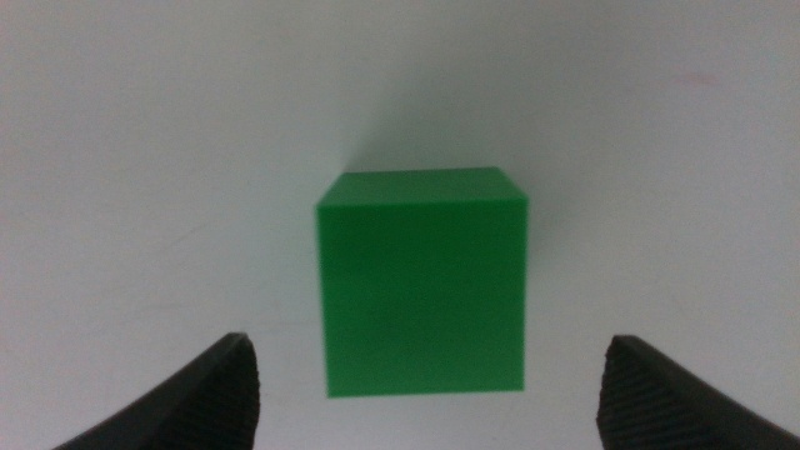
the green square relative to gripper: left by 0.2cm, then up by 2.2cm, then forward by 2.8cm
